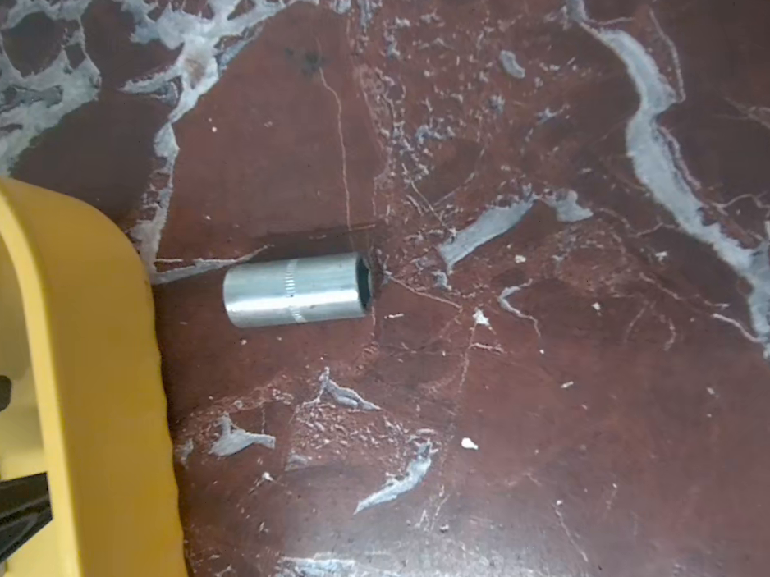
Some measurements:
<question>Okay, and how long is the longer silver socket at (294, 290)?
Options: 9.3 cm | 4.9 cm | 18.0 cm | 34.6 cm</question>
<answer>4.9 cm</answer>
